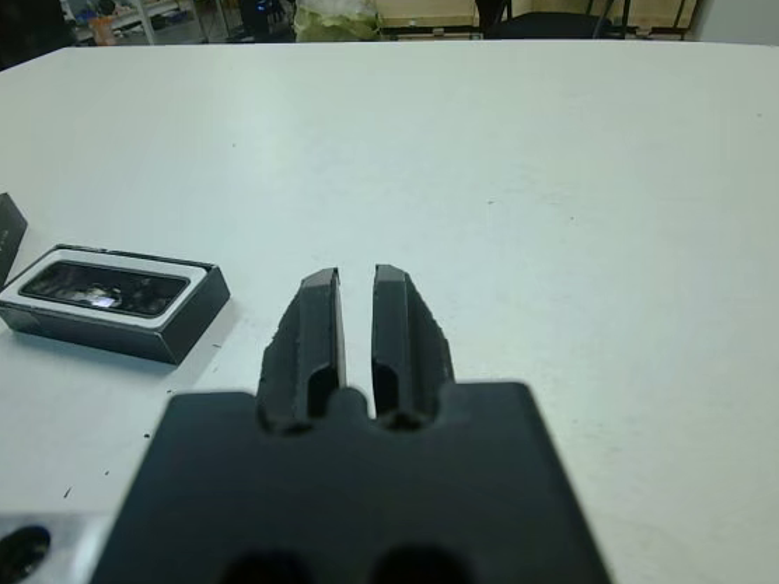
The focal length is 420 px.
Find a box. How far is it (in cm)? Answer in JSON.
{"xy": [121, 328], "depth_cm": 18.1}
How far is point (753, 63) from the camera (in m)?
0.411
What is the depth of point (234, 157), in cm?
35.3
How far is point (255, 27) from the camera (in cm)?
337.7
